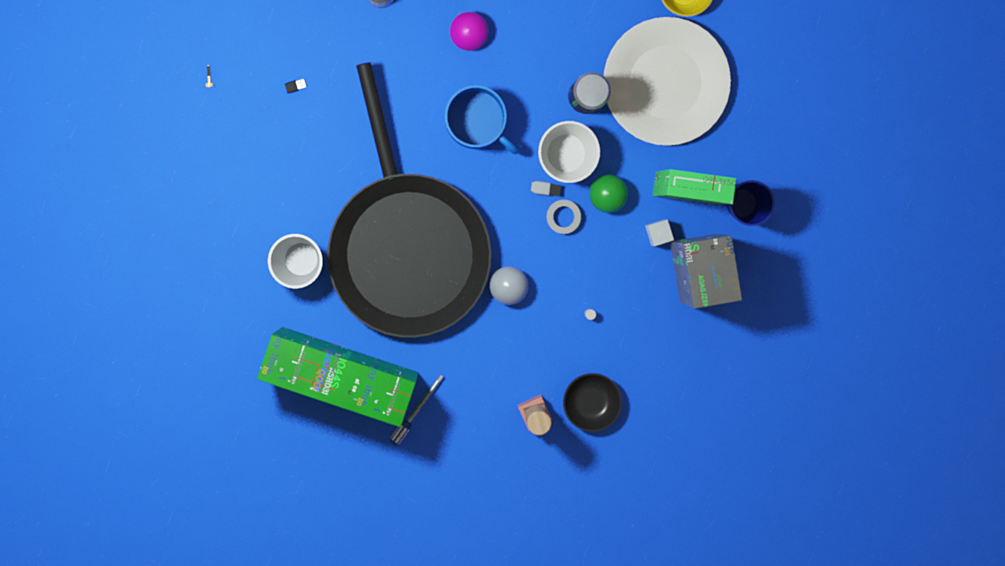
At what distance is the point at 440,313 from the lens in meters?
2.688

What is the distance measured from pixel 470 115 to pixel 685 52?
1.089 ft

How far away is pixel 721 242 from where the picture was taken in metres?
2.541

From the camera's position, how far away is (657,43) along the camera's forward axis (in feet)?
8.814

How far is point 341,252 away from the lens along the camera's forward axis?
8.775 feet

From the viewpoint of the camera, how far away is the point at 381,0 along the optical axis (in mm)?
2600

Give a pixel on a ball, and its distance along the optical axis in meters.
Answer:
[608, 193], 2.643 meters

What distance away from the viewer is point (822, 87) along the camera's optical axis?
270.2cm

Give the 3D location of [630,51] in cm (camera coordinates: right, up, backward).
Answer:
(19.0, 34.2, -268.1)

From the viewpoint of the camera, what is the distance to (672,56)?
269.0cm

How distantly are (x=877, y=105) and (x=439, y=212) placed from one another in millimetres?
673

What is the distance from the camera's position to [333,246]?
265.6cm

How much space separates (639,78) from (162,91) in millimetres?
707

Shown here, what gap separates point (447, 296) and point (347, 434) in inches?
9.99

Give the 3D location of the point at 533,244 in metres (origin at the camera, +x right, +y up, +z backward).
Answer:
(0.046, 0.058, -2.700)
